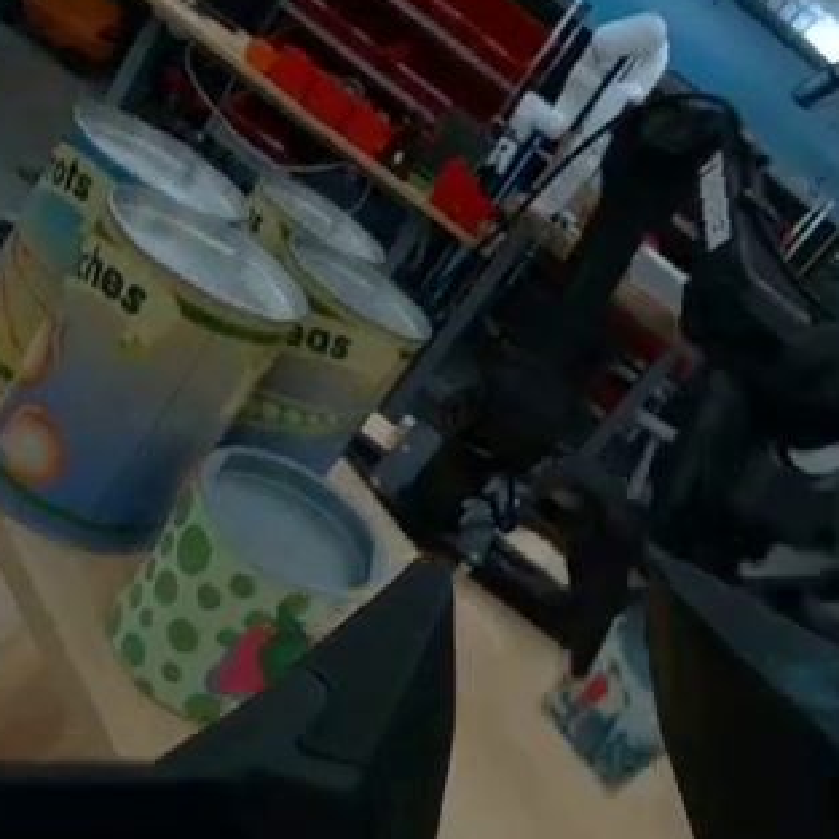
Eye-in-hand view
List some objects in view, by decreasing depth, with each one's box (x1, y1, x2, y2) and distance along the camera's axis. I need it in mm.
red plastic bin: [300, 70, 359, 129], 2876 mm
red plastic bin: [265, 46, 319, 99], 2875 mm
red plastic bin: [343, 99, 394, 158], 2873 mm
red plastic bin: [429, 158, 496, 236], 2777 mm
large labeled tin can: [247, 174, 386, 268], 372 mm
large labeled tin can: [225, 236, 432, 472], 325 mm
green polka dot cup: [113, 448, 386, 724], 237 mm

